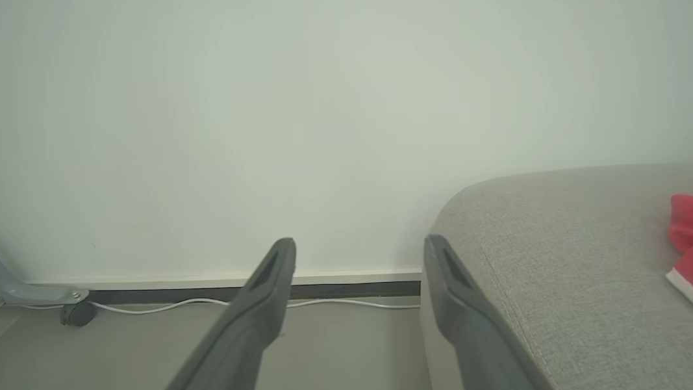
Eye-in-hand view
1. Estimate how far from the lens point <488, 129> is.
~0.529 m
2. is point <74, 71> closer than 1 m to the camera
(Y/N)
Y
3. Distance from point <397, 28> to point <74, 71>?
~0.512 m
4. What's the distance to point <226, 34> from the camera position?
~0.485 m
5. farther from camera: point <576, 83> than point <620, 263>? (Y/N)
Y
6. I'd like the distance from the camera to point <13, 4>.
~0.475 m
7. Checking: how far is point <488, 129> from point <576, 83>?
~0.141 m
